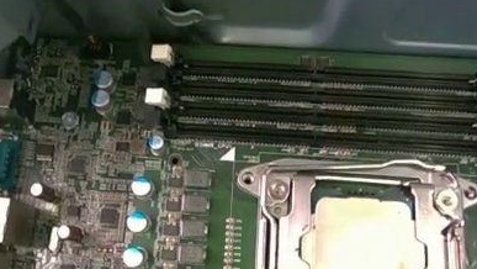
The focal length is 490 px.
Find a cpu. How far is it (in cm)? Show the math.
Location: (365, 253)
Edges: (300, 254), (424, 254)
Span in the image = 424 - 300 = 124 px
True span ~ 5.0 cm
Depth = focal length * true span / span in the image = 490 * 5.0 / 124 = 19.8 cm
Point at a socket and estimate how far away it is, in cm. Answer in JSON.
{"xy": [279, 199], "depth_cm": 20.5}
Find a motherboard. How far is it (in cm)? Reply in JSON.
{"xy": [89, 185], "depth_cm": 21.5}
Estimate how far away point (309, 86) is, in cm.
22.2
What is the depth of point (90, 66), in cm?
23.2
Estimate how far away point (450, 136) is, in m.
0.213
